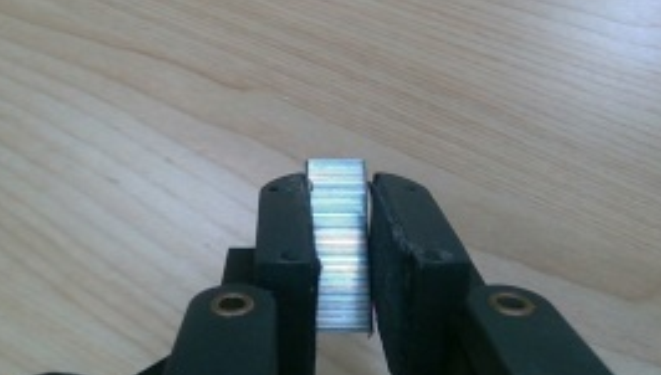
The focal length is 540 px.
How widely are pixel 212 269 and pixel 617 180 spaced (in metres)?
0.118

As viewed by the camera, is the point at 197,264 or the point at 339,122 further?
the point at 339,122

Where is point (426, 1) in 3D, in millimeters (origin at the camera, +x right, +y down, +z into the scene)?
(33, -66, 193)

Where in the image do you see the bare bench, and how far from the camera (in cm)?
(518, 45), 18.4 cm

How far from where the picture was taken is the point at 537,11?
0.191m

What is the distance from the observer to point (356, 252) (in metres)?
0.093

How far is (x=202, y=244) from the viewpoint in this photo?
0.489 feet

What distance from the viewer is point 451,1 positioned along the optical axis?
193 millimetres

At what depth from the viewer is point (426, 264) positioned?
0.072m

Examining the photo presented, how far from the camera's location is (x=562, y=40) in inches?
7.26

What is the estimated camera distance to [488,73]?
0.584ft

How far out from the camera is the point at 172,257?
147 millimetres

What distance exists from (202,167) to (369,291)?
0.086 metres

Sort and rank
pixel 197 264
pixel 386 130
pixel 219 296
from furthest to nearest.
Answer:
1. pixel 386 130
2. pixel 197 264
3. pixel 219 296

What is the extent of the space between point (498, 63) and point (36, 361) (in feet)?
0.533

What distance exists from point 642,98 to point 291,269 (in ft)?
0.486

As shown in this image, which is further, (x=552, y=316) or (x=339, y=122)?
(x=339, y=122)

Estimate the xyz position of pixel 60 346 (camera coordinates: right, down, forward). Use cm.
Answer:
(-7.0, 4.1, 13.5)
